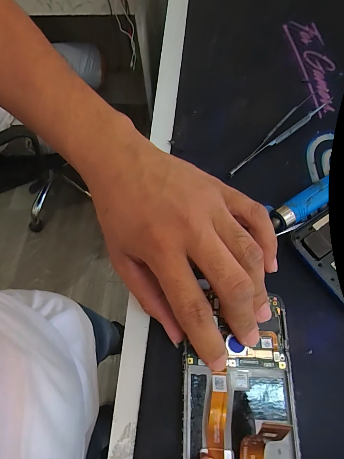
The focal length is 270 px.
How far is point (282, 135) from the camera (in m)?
0.246
